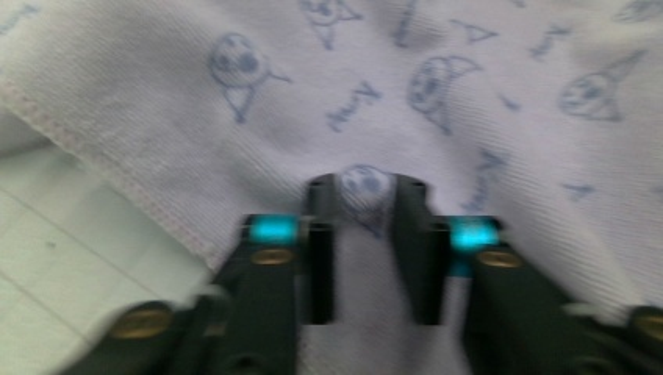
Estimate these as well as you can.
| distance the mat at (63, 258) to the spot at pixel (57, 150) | 3.7 centimetres. |
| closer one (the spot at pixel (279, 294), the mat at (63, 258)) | The spot at pixel (279, 294). |
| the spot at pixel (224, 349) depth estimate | 4.9 centimetres. |
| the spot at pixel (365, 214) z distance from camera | 11.0 centimetres. |
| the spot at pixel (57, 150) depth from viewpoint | 11.5 centimetres. |
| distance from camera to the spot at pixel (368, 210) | 11.0 centimetres. |
